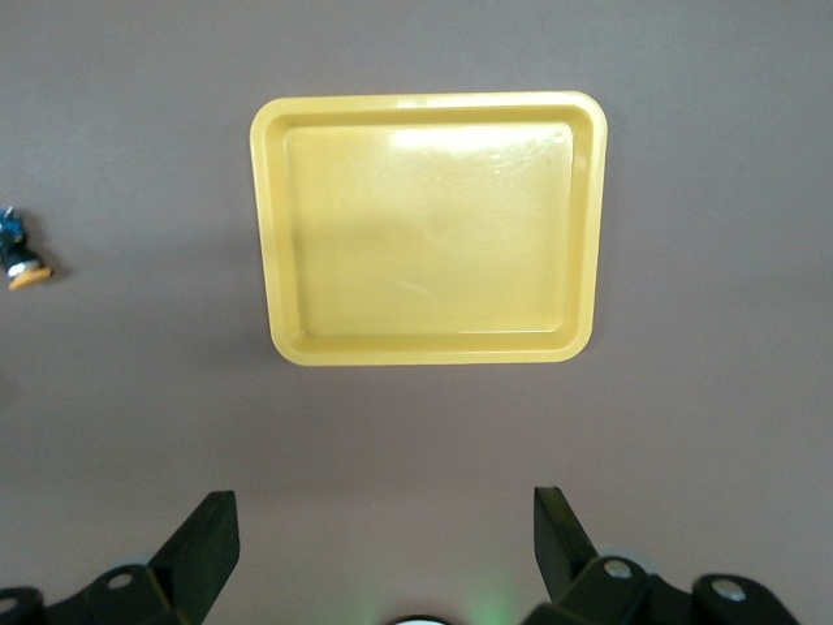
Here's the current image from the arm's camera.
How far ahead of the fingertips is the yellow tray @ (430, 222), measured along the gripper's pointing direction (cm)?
36.4cm
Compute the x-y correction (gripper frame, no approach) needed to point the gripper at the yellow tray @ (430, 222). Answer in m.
right 0.025m, up 0.112m
